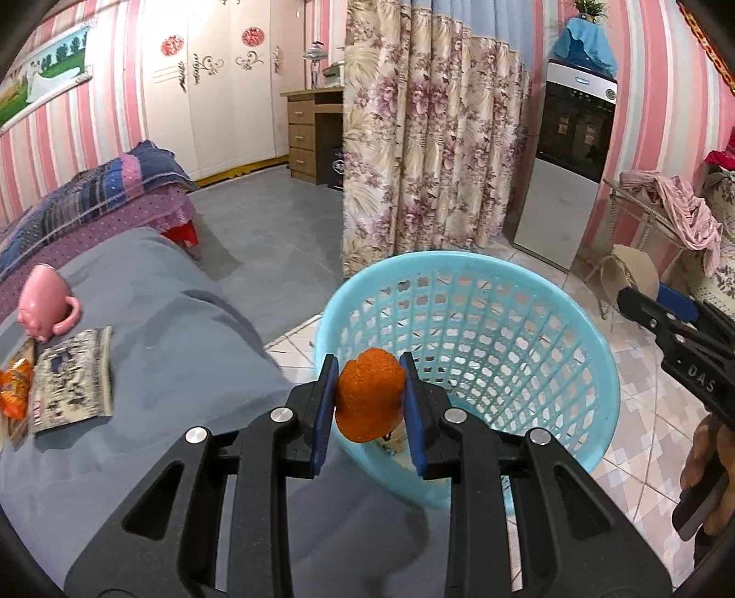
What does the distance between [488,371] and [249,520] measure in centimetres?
34.9

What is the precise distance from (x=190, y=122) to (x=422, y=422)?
8.609 ft

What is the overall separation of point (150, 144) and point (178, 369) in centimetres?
233.6

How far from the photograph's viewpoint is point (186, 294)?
0.761ft

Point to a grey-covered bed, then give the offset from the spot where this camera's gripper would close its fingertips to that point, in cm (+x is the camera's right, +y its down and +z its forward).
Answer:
(161, 331), offset (-17.5, -0.1, 6.4)

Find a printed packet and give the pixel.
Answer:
[74,380]

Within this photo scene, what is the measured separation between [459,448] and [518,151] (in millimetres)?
1652

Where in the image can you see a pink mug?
(44, 306)

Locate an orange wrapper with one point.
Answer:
(16, 391)

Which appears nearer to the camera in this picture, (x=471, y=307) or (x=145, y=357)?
(x=145, y=357)

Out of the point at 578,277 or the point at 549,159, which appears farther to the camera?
the point at 578,277

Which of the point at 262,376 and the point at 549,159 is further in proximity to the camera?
the point at 549,159

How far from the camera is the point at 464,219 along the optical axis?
1.084 metres

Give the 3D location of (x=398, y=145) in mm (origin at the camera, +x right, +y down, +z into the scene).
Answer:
(88, -407, 710)

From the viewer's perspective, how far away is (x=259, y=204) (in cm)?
170.1

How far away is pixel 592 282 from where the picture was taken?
44.75 inches

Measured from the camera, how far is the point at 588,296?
1.052 metres

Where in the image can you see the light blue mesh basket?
(542, 322)

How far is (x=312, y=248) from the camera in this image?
1265 millimetres

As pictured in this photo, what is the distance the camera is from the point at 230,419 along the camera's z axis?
0.148 m

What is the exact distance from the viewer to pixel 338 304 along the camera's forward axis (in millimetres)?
221

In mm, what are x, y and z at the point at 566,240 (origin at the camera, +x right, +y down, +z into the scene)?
(966, -255, 1116)

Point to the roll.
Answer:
[634, 272]
